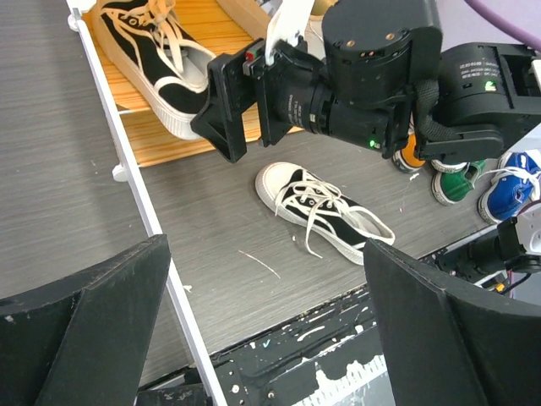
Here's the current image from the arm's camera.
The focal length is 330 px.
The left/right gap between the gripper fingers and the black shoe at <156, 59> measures 13 cm to the left.
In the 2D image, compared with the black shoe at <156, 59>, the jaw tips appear lower.
